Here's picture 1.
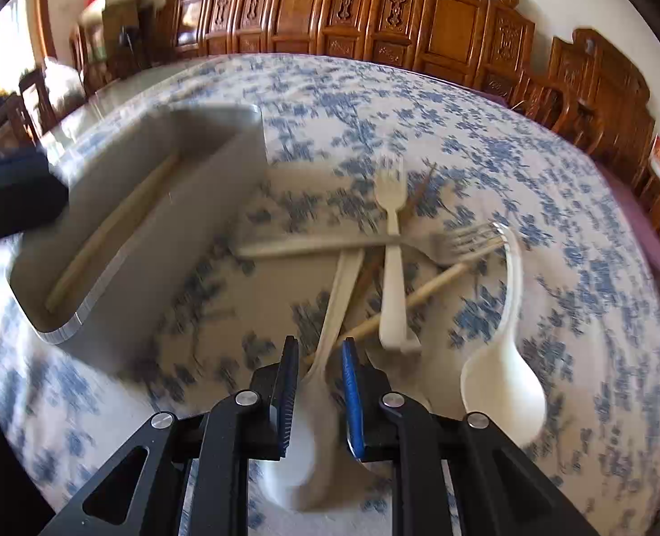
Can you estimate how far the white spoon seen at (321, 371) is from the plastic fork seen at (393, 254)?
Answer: 0.082m.
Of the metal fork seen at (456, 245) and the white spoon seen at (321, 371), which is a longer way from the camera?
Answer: The metal fork.
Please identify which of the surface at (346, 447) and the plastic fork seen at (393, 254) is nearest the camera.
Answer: The surface at (346, 447).
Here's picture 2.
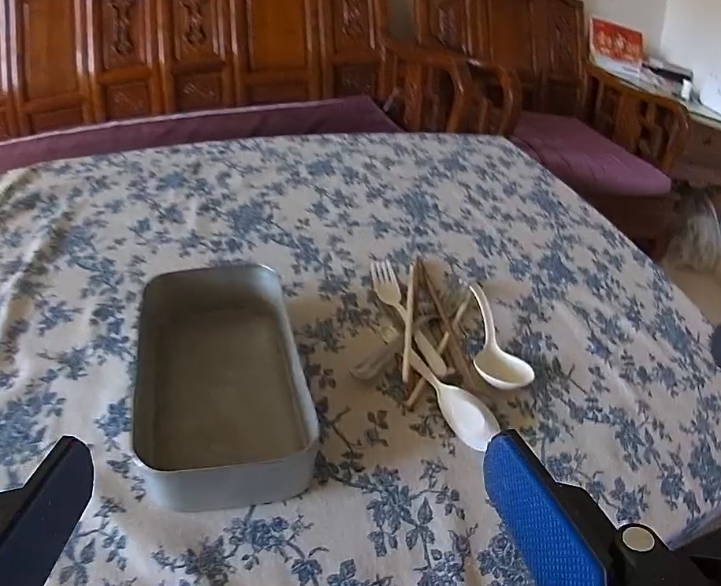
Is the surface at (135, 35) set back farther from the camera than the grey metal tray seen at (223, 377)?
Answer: Yes.
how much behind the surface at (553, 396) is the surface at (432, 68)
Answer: 0.682m.
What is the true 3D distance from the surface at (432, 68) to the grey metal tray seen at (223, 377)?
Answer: 0.984m.
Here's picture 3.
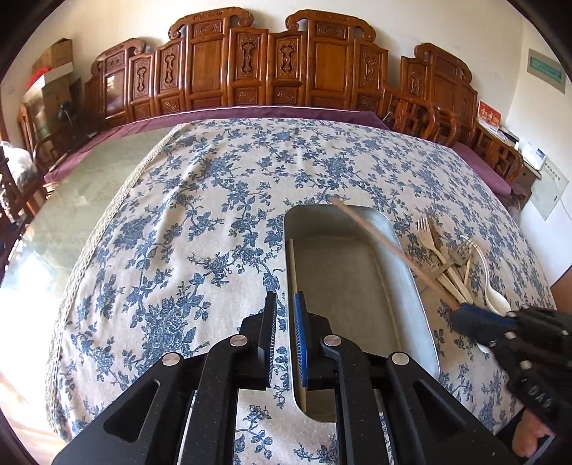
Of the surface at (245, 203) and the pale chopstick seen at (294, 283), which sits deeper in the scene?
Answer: The surface at (245, 203).
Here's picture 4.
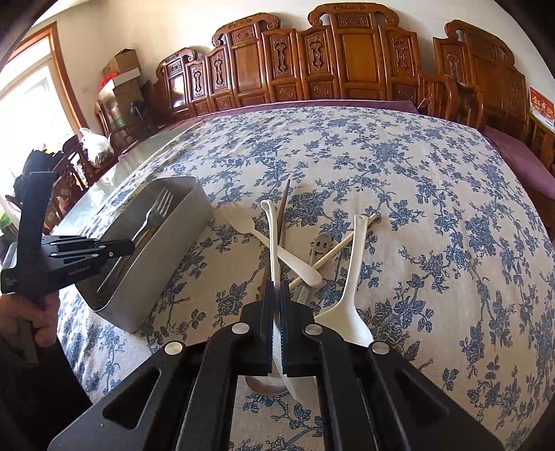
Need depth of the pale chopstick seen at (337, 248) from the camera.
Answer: 0.202m.
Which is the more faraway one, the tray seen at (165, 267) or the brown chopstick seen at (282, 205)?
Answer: The brown chopstick.
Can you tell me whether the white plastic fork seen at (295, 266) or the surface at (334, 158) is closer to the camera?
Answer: The white plastic fork seen at (295, 266).
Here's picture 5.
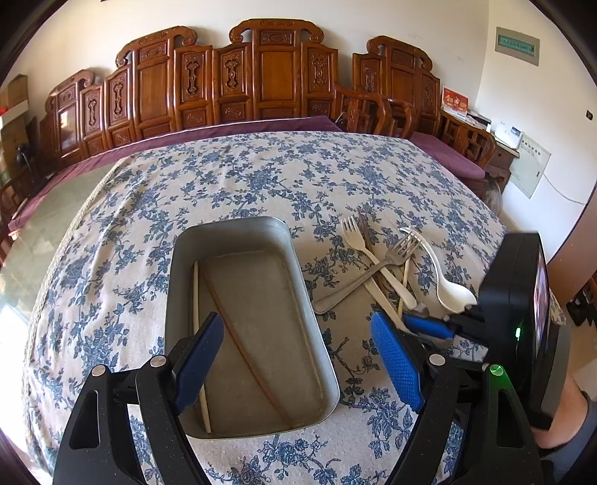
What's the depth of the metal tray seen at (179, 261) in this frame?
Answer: 0.220m.
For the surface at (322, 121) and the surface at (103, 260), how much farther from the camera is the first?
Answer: 0.827m.
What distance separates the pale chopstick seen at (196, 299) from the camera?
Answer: 0.230m.
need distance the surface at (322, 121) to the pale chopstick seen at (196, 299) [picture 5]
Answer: 1.169m.
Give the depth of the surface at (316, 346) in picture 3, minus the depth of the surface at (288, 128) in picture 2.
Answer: -1.131m.
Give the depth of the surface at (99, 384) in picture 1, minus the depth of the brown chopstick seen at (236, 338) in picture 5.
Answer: -0.101m.
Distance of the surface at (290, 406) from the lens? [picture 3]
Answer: 0.155m.
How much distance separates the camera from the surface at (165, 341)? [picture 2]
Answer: 0.417m.
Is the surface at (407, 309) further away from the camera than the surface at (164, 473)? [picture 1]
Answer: Yes.
